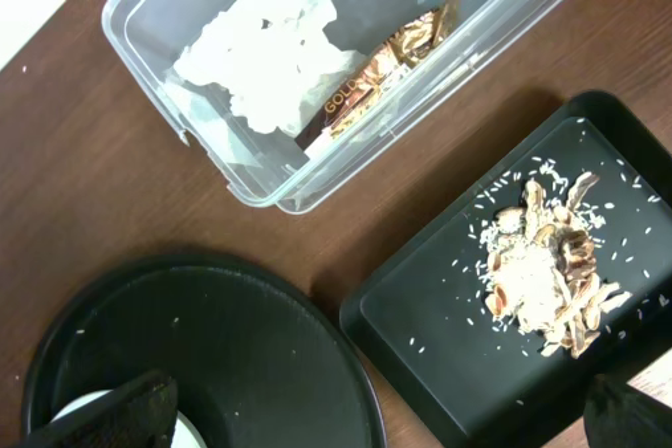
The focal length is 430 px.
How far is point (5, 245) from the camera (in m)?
0.440
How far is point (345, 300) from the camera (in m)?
0.360
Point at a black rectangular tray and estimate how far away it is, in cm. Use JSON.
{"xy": [495, 396], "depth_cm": 36.8}
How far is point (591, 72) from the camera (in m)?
0.349
